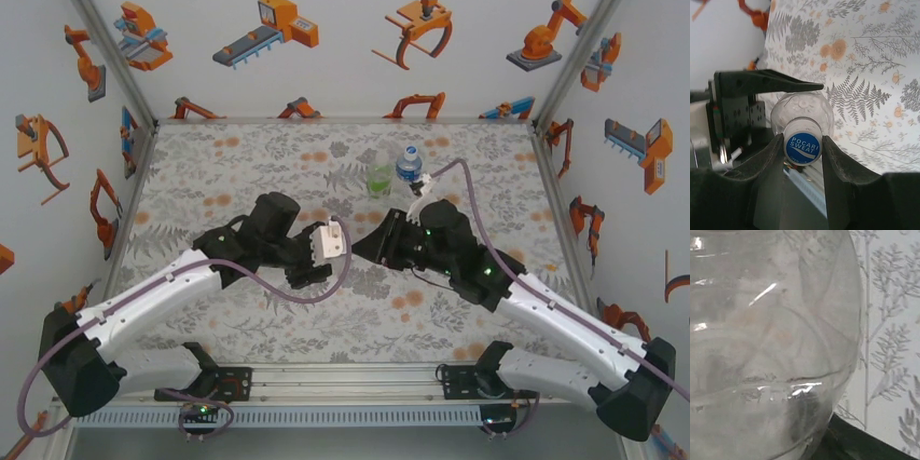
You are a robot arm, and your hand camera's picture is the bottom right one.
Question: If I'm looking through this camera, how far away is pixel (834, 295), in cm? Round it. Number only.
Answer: 30

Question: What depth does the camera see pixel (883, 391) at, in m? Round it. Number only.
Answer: 0.30

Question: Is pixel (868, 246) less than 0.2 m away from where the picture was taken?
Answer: No

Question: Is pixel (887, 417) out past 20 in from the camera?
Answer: No

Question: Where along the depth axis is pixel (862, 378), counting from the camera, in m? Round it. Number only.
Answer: 0.30

